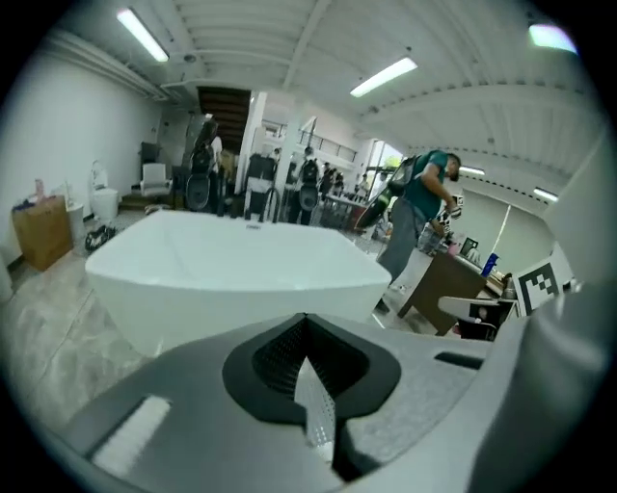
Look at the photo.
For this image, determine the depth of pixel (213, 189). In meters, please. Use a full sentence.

Pixel (213, 189) sits 1.844 m from the camera.

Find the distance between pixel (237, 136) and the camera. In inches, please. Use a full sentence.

In camera coordinates, pixel (237, 136) has a depth of 135.2 in.

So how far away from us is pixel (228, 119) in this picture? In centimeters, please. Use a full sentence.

The camera sees pixel (228, 119) at a depth of 286.6 cm.

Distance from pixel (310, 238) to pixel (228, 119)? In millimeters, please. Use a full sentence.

Taking depth into account, pixel (228, 119) and pixel (310, 238) are 4297 mm apart.

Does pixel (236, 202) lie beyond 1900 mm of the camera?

yes

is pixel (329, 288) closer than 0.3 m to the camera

no

